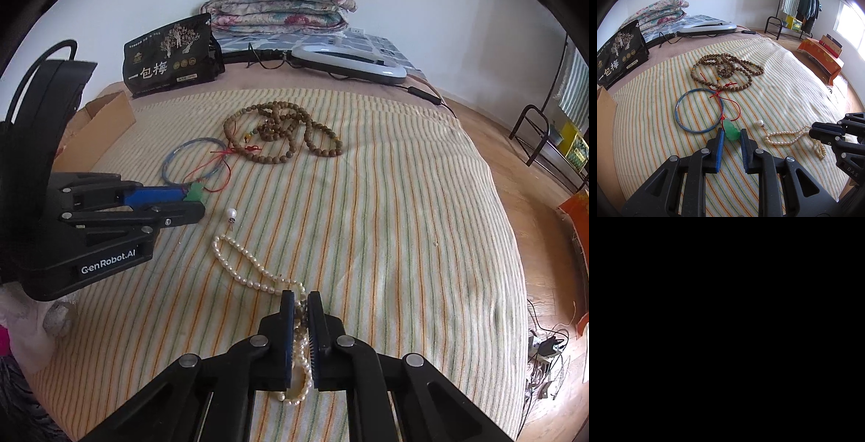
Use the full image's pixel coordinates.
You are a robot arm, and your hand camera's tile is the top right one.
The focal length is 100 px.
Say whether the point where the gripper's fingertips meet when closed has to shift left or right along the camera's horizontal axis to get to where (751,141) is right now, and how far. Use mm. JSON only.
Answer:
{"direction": "right", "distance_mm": 20}

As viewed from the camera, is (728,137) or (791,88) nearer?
(728,137)

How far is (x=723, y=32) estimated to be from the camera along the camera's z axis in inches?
12.18

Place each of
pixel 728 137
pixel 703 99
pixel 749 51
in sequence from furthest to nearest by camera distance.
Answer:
pixel 749 51
pixel 703 99
pixel 728 137

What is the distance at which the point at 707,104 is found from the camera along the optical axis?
0.468ft

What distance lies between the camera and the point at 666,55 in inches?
8.97

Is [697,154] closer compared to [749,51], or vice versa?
[697,154]

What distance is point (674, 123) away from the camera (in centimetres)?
12.2

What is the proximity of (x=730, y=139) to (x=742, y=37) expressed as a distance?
360 millimetres

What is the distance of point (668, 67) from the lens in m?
0.189

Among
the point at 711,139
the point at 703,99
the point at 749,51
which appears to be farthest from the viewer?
the point at 749,51

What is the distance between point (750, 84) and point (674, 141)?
143 mm

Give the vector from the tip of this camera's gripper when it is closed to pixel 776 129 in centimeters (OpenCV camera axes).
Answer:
(6.3, -0.1, 0.1)

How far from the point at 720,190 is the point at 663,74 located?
0.221 metres

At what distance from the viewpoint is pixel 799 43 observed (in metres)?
1.558

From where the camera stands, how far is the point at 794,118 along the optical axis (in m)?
0.143

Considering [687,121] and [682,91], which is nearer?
[687,121]

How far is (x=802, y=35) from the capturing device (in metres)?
1.824

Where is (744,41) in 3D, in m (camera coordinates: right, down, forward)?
(0.045, -0.211, 0.290)

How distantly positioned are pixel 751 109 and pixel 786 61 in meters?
0.202

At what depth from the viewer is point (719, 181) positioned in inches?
3.54

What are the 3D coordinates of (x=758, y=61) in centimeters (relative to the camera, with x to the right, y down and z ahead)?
(6.4, -10.1, 21.8)

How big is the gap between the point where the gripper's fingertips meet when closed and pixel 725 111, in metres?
0.030

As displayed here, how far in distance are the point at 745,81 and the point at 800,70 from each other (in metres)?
0.186

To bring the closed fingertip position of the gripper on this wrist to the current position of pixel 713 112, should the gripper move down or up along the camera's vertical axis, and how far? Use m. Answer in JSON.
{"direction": "up", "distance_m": 0.025}

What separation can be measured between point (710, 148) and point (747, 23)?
2.038 meters

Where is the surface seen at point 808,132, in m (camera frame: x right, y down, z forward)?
(0.125, 0.044, 0.130)
